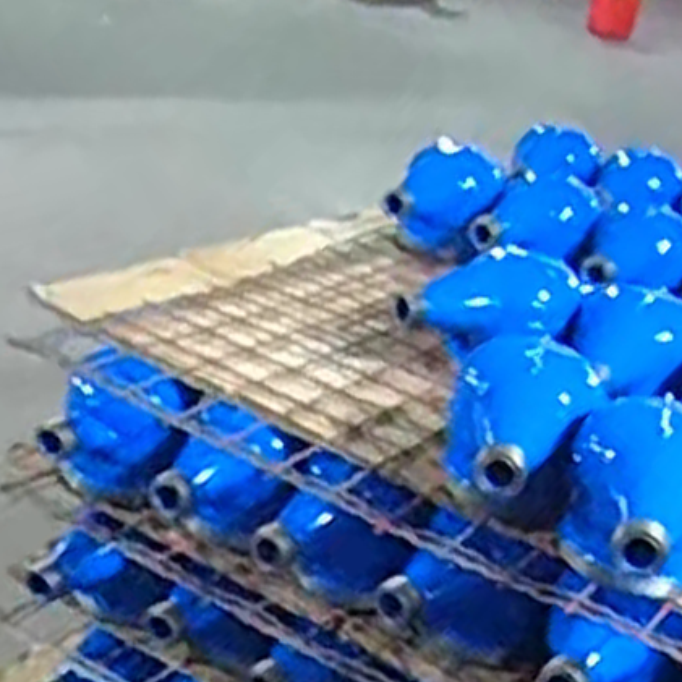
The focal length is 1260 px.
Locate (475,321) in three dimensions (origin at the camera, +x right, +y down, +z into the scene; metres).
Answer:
(0.092, -0.013, 0.859)

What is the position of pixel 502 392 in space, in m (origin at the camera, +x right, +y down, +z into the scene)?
(0.090, 0.029, 0.700)

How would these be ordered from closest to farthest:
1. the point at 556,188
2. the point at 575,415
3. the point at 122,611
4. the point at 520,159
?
1. the point at 575,415
2. the point at 122,611
3. the point at 556,188
4. the point at 520,159

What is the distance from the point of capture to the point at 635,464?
63.2 cm

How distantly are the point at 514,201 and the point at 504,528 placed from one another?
0.423 m

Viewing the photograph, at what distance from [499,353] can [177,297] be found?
0.296 meters

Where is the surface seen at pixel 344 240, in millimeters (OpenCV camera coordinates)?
(3, -88, 1128)

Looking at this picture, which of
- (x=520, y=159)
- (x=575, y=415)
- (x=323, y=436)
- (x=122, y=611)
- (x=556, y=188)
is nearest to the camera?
(x=575, y=415)

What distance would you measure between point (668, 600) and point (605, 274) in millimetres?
407

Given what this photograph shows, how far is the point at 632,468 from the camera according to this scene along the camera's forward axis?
63.2 centimetres

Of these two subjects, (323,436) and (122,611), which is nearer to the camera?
(323,436)

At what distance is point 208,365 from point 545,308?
0.233 metres

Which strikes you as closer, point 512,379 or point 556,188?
point 512,379

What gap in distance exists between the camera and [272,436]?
2.594 feet

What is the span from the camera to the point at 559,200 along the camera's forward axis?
42.56 inches

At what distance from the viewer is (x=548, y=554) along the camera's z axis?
0.689m

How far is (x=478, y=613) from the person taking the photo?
739mm

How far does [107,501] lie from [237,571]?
4.24 inches

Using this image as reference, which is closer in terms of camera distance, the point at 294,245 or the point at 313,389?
the point at 313,389

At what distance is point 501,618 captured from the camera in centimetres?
73.6

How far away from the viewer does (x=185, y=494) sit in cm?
74.9

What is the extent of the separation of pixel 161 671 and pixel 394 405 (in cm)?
24.6

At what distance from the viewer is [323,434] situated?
2.526 ft
